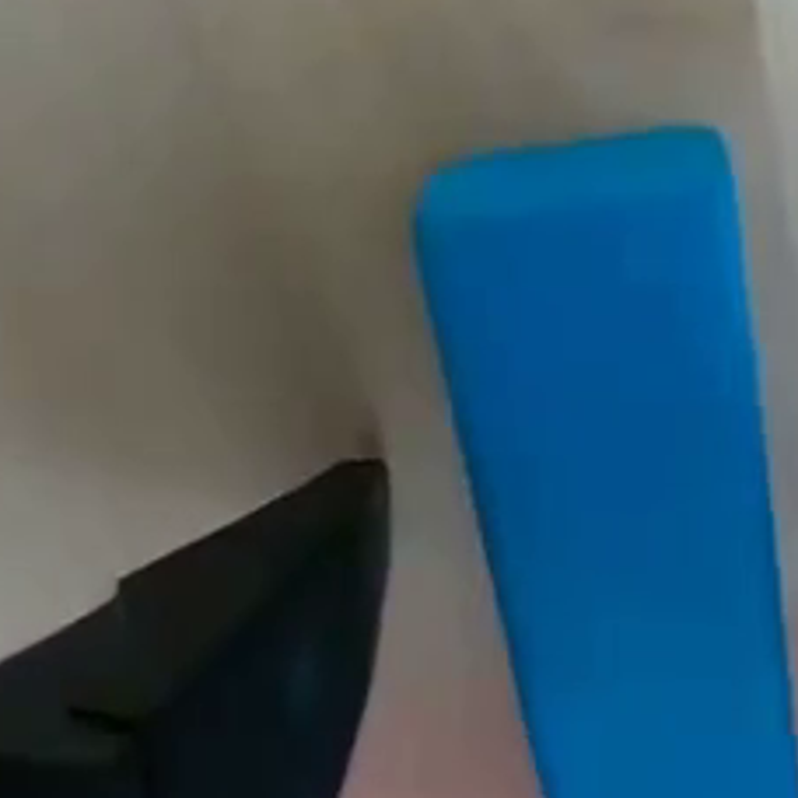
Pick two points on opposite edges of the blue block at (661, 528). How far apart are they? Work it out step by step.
Actual size ~ 2.1 cm
Edge pixels: (483, 551), (771, 514)
Apparent size = sqrt((771 - 483)**2 + (551 - 514)**2) = 290 px
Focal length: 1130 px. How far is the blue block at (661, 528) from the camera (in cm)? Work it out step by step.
Distance from the camera = focal length * actual size / apparent size = 1130 * 2.1 / 290 = 8.2 cm
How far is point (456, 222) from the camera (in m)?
0.075
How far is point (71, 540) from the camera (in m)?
0.107
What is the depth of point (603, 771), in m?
0.091
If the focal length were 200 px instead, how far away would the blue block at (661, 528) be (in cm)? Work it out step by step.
Distance from the camera = focal length * actual size / apparent size = 200 * 2.1 / 290 = 1.4 cm
